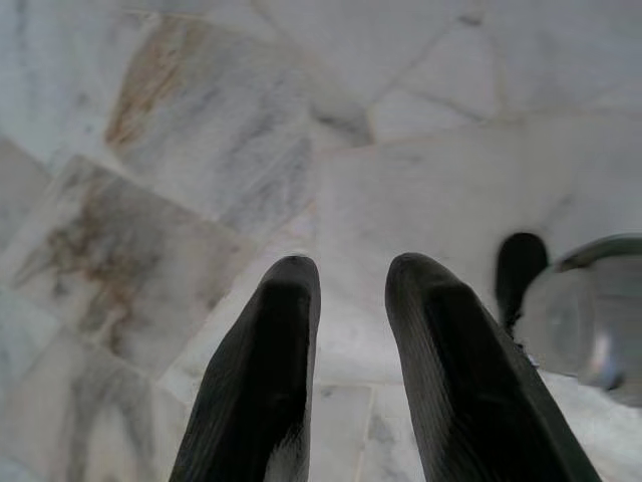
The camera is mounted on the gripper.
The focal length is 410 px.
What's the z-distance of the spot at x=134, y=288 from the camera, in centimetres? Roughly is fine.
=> 79 centimetres, roughly.
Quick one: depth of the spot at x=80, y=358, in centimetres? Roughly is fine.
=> Approximately 83 centimetres.
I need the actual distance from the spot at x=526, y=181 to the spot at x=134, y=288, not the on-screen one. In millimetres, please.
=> Estimated: 712 millimetres.
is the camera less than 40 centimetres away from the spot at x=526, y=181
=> No.
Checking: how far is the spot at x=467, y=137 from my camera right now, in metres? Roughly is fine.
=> It's about 0.62 metres away.
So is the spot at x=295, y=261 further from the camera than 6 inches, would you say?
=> No.
